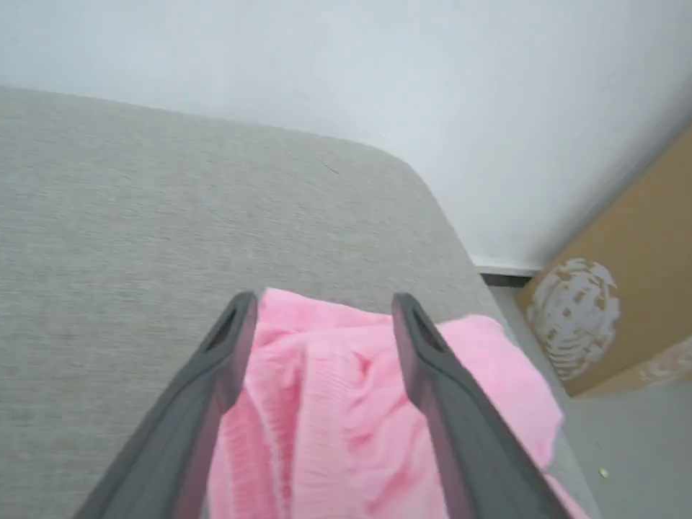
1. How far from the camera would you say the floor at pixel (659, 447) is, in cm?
68.0 cm
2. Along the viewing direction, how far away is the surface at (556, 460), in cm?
22.0 cm
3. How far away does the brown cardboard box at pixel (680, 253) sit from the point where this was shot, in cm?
59.7 cm
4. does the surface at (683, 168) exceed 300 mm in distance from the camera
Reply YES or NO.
YES
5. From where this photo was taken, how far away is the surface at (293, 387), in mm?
171 mm
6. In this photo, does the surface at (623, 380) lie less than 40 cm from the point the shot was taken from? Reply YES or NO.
NO
